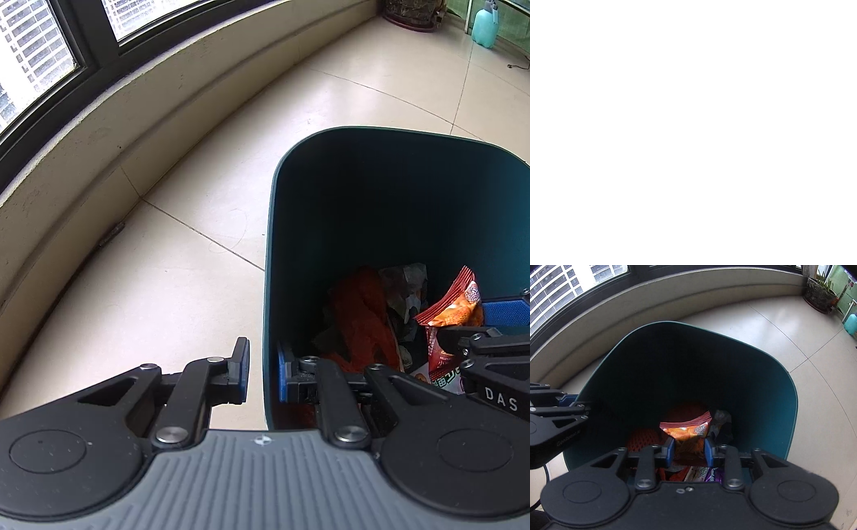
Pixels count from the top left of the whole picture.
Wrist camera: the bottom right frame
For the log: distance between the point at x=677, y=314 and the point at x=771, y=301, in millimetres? about 752 mm
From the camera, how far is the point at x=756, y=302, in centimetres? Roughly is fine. about 79 cm
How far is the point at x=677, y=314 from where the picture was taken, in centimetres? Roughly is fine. about 66 cm
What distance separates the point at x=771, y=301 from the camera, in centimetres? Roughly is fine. about 80 cm
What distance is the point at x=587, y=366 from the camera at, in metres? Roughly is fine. about 0.61 m
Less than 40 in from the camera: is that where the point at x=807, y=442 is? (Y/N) Y
